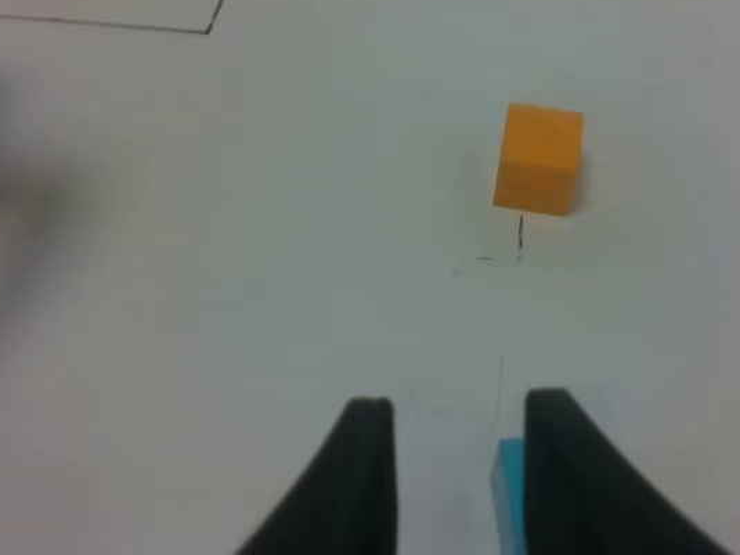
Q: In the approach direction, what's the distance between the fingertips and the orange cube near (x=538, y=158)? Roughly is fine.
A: ~30 cm
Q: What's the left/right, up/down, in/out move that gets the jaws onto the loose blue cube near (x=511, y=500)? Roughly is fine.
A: right by 3 cm, down by 15 cm, forward by 16 cm
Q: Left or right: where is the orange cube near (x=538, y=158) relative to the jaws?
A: right
